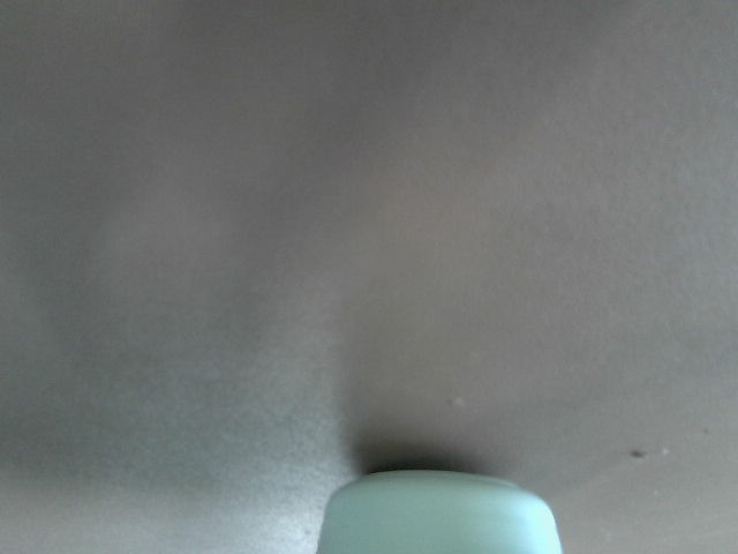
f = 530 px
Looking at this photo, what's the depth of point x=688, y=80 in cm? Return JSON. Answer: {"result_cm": 6.6}
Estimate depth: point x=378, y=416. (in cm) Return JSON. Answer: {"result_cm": 12.7}
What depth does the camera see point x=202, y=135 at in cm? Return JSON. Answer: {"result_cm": 7.2}
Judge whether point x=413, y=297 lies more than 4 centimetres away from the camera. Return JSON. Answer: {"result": true}
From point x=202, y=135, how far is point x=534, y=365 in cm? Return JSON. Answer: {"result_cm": 7.8}
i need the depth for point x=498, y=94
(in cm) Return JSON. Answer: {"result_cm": 6.7}
